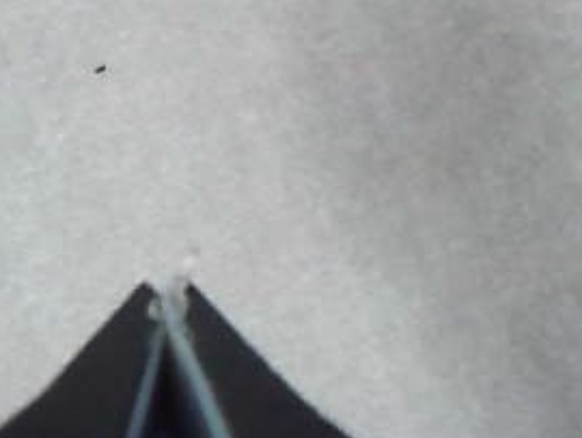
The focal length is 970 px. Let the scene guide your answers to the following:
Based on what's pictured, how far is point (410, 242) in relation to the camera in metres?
0.374

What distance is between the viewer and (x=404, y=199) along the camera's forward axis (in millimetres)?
378

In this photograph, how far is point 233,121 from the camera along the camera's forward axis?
0.384m

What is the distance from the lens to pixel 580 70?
395mm

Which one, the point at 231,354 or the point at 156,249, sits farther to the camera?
the point at 156,249

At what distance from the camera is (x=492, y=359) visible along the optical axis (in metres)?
0.364

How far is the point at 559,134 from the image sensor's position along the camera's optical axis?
1.271 feet

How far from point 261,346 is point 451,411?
0.069 meters

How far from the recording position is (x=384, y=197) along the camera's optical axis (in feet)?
1.241

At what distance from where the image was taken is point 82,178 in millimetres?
375

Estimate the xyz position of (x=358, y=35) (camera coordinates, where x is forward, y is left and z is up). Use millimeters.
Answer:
(395, -28, 75)

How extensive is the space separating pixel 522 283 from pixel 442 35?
103 millimetres

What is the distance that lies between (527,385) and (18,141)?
0.689ft

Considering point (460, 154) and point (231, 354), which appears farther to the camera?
point (460, 154)

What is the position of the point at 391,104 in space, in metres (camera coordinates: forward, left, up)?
(0.388, -0.040, 0.045)

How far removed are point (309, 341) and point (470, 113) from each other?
0.110 metres

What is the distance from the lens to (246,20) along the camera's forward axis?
0.396 m

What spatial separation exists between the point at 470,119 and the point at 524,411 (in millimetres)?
109

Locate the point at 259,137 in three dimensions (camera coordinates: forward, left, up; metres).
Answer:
(0.383, 0.012, 0.032)
